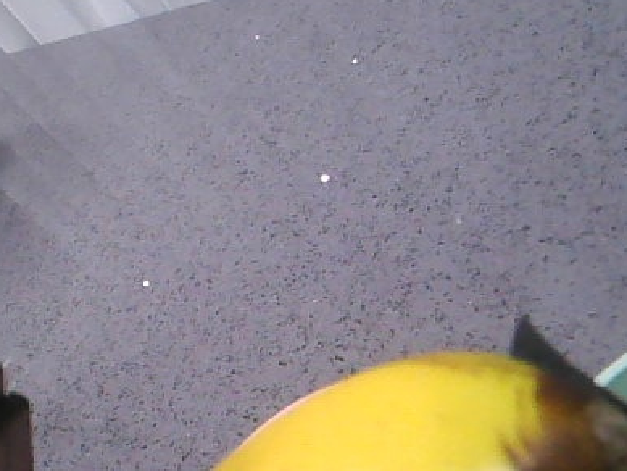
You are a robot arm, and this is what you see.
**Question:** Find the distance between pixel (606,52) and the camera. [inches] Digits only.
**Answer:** 18.5

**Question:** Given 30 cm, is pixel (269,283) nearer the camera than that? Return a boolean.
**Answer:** False

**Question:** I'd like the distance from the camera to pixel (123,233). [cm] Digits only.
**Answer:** 61.4

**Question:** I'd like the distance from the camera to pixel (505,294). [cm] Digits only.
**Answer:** 40.1

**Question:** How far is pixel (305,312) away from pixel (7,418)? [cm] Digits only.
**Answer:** 35.9

